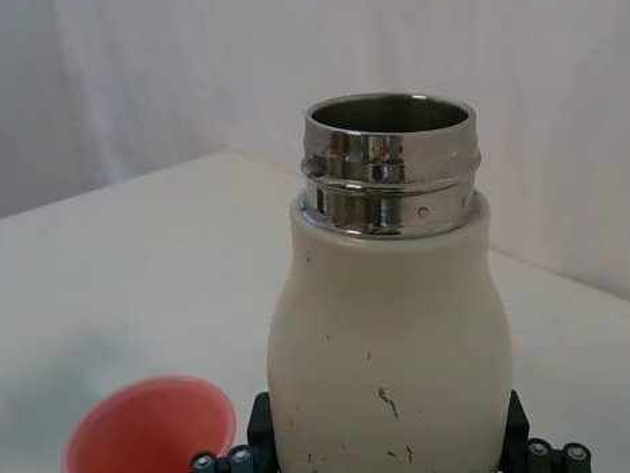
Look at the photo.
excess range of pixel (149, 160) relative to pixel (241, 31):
28.9 cm
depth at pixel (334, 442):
13.0 cm
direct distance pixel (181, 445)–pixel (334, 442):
16.1 cm
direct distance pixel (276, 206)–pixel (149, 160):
40.2 cm
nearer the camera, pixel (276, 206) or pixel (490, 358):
pixel (490, 358)
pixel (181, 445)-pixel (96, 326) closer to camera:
pixel (181, 445)
